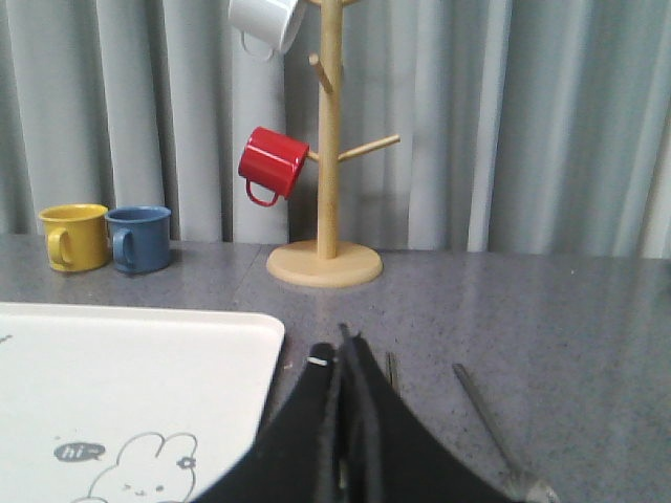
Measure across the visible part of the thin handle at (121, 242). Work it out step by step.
True size ~ 4.5 cm
Endpoints: (121, 228), (123, 264)
Apparent size = sqrt((123 - 121)**2 + (264 - 228)**2) = 36 px
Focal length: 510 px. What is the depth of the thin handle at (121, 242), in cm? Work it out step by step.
Depth = focal length * true size / apparent size = 510 * 4.5 / 36 = 63.8 cm
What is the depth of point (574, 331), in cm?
51.0
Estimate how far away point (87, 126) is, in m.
0.725
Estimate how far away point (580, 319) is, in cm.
53.7
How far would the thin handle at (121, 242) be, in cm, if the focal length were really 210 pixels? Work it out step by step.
Depth = focal length * true size / apparent size = 210 * 4.5 / 36 = 26.2 cm
